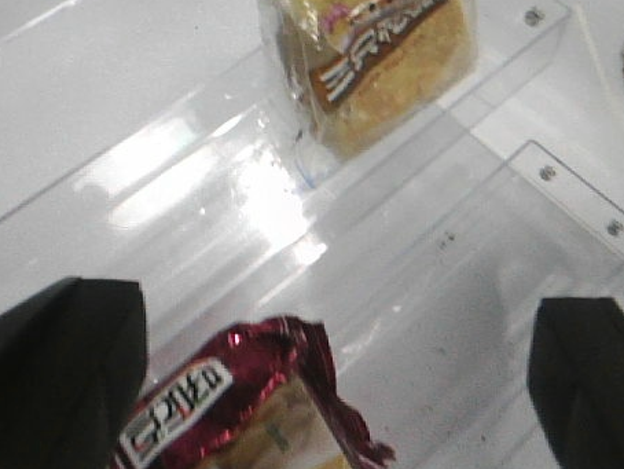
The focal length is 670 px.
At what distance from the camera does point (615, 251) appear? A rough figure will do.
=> Roughly 0.36m
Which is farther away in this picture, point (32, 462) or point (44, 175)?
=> Point (44, 175)
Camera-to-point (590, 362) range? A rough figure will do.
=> Roughly 0.09m
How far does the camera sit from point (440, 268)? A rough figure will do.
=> Roughly 0.37m
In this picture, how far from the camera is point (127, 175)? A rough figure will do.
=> Roughly 0.40m
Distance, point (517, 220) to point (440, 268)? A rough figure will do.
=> Roughly 0.05m
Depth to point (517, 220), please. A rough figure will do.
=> Roughly 0.38m
